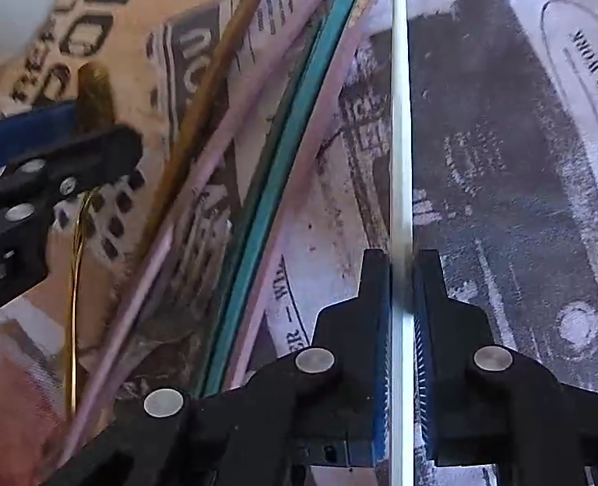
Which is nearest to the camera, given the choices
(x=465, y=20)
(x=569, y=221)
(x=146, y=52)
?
(x=569, y=221)

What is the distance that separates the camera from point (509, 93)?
5.49 inches

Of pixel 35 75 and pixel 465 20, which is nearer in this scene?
pixel 465 20

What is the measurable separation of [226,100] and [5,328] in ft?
0.524

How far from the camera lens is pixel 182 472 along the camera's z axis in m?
0.072

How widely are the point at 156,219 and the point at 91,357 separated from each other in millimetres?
66

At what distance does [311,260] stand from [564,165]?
0.282 feet

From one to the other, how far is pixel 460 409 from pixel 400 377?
5.1 cm

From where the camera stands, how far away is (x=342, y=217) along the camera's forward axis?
153 millimetres

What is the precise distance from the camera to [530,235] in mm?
132

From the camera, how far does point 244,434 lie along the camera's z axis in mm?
71

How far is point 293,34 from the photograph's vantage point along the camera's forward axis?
0.569 ft

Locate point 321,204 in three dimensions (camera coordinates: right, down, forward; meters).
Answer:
(0.007, -0.013, 0.157)

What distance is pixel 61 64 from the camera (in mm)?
225

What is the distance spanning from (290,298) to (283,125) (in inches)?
2.30

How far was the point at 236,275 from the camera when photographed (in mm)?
159

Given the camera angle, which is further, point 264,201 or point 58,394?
point 58,394

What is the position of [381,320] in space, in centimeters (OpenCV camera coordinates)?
(1.6, 1.6, 9.5)

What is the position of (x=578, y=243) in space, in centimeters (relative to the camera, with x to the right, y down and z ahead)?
(8.2, 0.3, 12.6)

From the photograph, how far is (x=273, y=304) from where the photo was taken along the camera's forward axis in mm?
158

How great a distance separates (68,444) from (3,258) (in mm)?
120

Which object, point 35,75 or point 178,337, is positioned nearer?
point 178,337

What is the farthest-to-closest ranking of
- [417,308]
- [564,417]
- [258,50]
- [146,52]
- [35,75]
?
1. [35,75]
2. [146,52]
3. [258,50]
4. [417,308]
5. [564,417]
